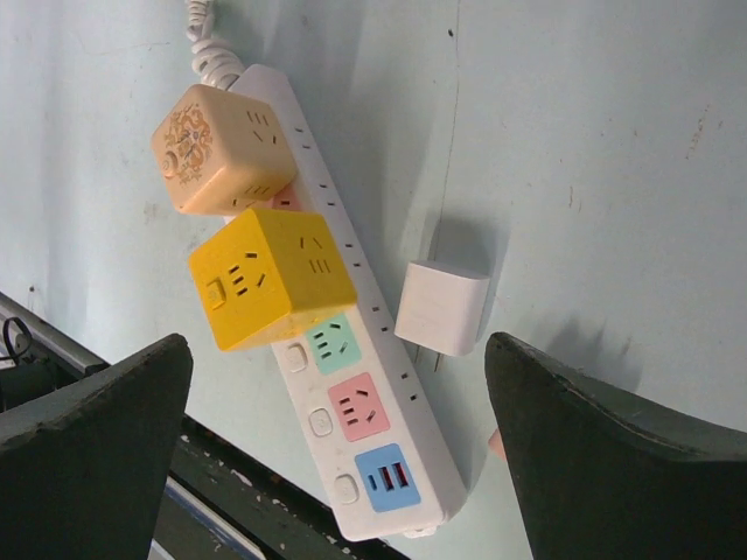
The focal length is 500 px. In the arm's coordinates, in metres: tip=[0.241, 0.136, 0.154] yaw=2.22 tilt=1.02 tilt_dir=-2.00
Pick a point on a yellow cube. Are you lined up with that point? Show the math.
Yellow cube: pixel (270, 273)
Spot straight below the gripper: (510, 304)
Gap right in the image ≈ -0.086 m
Gap up in the image ≈ 0.019 m
Image right, in the arm's axes = (cos(yaw), sin(yaw)) = (cos(2.22), sin(2.22)) = (-0.605, 0.797)
Image up, in the arm's axes = (-sin(yaw), cos(yaw)) = (-0.797, -0.605)
Move = gap right × image right + gap up × image up = -0.086 × (-0.605, 0.797) + 0.019 × (-0.797, -0.605) = (0.037, -0.080) m
New position = tip + move = (0.241, 0.136) + (0.037, -0.080) = (0.278, 0.056) m
Distance to move = √(0.037² + (-0.080)²) = 0.088 m
Lined up (within 0.02 m)? 0.088 ≥ 0.02, so no
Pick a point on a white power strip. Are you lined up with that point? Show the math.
White power strip: pixel (393, 487)
Spot straight below the gripper: (510, 304)
Gap right in the image ≈ -0.055 m
Gap up in the image ≈ -0.102 m
Image right, in the arm's axes = (cos(yaw), sin(yaw)) = (cos(2.22), sin(2.22)) = (-0.605, 0.797)
Image up, in the arm's axes = (-sin(yaw), cos(yaw)) = (-0.797, -0.605)
Move = gap right × image right + gap up × image up = -0.055 × (-0.605, 0.797) + (-0.102) × (-0.797, -0.605) = (0.115, 0.018) m
New position = tip + move = (0.241, 0.136) + (0.115, 0.018) = (0.356, 0.154) m
Distance to move = √(0.115² + 0.018²) = 0.116 m
Lined up (within 0.02 m)? 0.116 ≥ 0.02, so no
